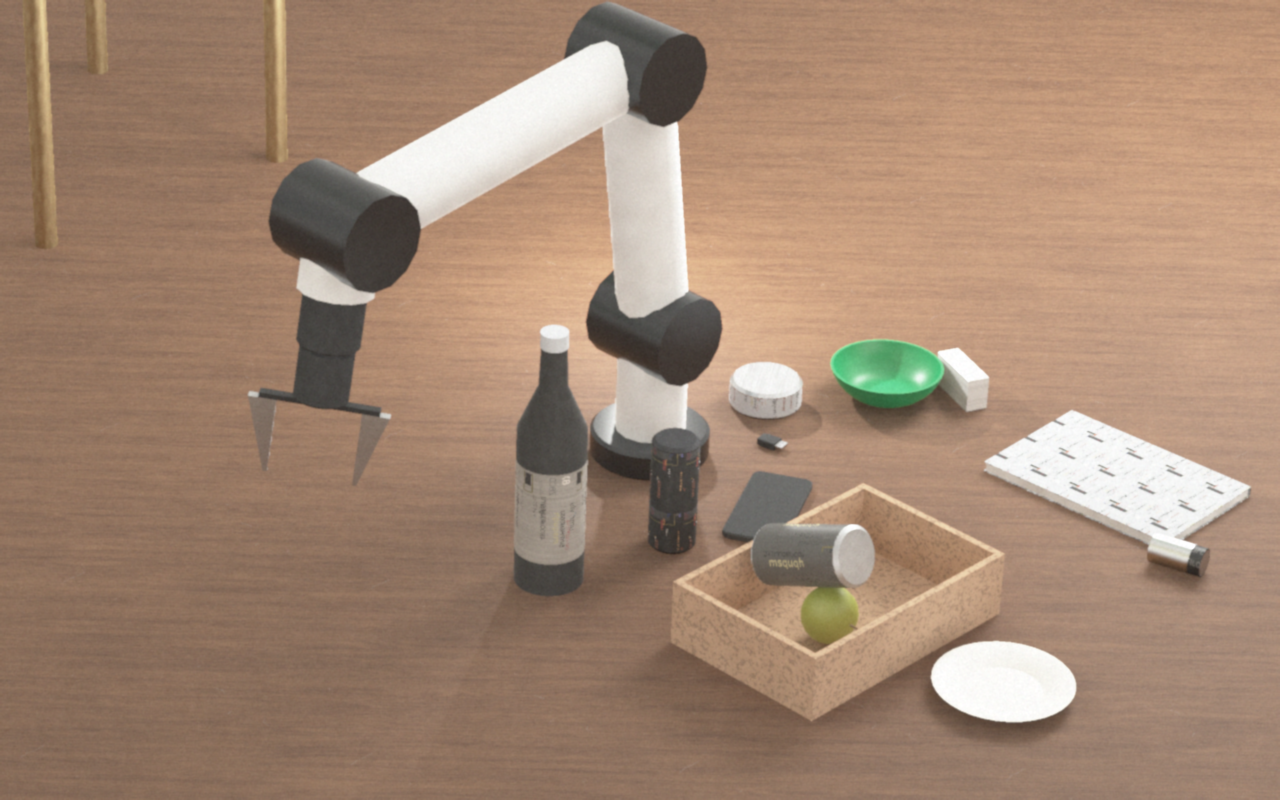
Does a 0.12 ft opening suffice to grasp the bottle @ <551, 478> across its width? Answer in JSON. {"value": false}
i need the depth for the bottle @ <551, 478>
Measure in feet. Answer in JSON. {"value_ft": 12.6}
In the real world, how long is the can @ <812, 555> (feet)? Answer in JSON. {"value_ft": 0.4}
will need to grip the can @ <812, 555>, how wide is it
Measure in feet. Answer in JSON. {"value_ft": 0.2}
